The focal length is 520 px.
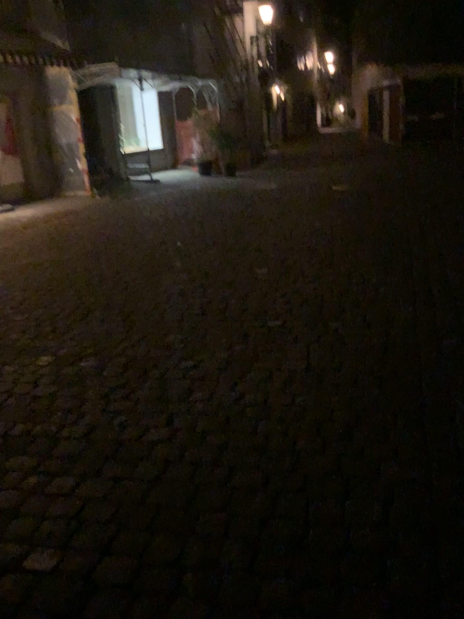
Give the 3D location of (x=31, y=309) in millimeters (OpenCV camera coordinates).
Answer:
(-1693, 58, 4391)

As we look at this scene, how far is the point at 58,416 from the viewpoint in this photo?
8.91ft

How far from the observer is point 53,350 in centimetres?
352

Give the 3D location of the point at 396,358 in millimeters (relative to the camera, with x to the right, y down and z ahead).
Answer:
(912, 304, 2854)

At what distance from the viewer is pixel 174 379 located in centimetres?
293

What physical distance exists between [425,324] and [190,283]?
2.10 metres

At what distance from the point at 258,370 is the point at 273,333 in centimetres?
49

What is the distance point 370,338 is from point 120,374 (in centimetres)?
151

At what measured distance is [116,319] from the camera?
3.94 metres

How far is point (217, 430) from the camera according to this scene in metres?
2.42

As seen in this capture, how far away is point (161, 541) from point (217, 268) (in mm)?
3305

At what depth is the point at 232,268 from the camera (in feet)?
15.9

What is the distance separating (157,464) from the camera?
223 cm

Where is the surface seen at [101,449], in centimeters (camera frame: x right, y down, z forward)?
(-60, 68, 239)

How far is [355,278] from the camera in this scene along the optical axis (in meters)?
4.16

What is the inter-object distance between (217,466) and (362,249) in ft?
10.8

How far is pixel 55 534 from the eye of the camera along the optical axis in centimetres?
191
